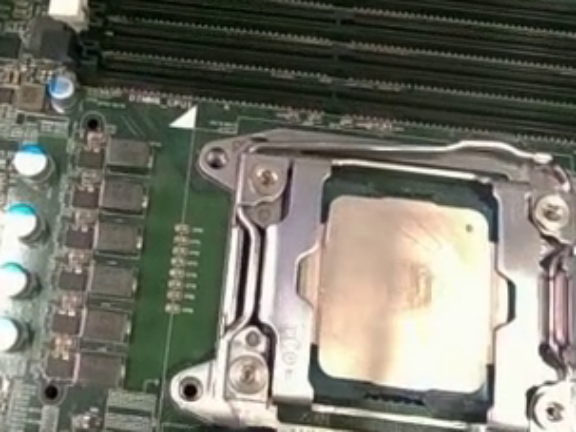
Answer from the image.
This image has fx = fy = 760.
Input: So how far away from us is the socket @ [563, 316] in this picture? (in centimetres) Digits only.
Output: 18.6
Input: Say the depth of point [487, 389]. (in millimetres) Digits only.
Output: 182
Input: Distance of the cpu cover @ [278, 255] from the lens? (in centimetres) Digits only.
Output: 18.0
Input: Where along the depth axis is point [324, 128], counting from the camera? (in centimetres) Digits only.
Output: 19.3
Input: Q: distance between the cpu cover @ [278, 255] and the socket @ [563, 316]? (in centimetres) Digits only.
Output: 6.7
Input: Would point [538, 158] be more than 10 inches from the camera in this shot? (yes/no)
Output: No.
